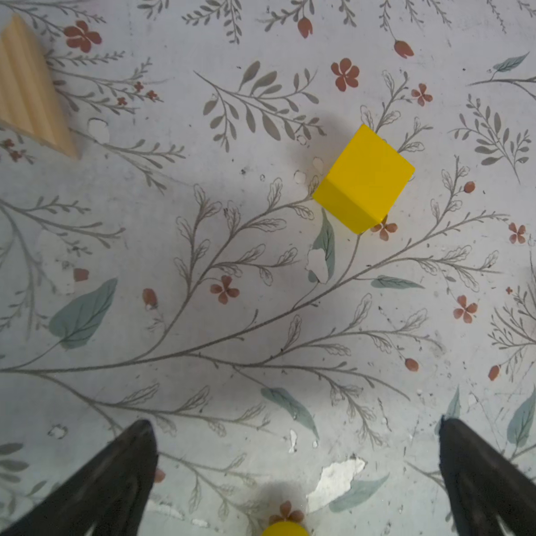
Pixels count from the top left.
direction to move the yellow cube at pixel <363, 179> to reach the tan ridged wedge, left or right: left
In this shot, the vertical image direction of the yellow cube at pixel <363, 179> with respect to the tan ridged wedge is down.
